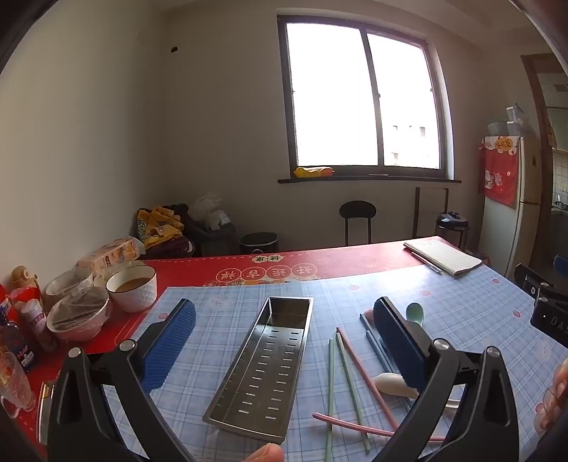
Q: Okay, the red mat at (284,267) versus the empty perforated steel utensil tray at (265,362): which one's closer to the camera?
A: The empty perforated steel utensil tray
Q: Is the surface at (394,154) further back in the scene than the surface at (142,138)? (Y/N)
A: Y
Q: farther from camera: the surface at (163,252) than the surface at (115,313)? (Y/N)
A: Y
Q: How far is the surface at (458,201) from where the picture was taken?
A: 143.4 centimeters
